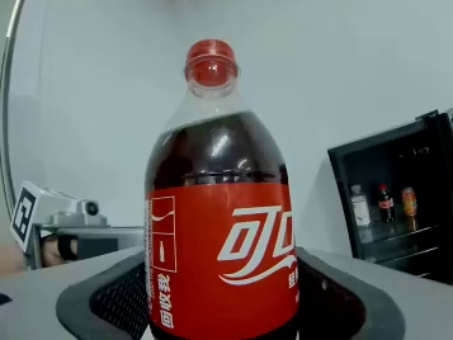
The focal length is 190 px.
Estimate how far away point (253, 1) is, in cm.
105.8
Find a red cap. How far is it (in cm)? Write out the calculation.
Location: (211, 65)
Edges: (185, 63), (236, 63)
Apparent size = 236 - 185 = 51 px
Physical size ≈ 3.0 cm
Depth = focal length · physical size / apparent size = 190 · 3.0 / 51 = 11.2 cm
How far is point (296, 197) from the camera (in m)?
1.004
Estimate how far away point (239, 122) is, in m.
0.090
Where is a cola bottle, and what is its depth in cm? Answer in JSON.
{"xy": [220, 236], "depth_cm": 7.0}
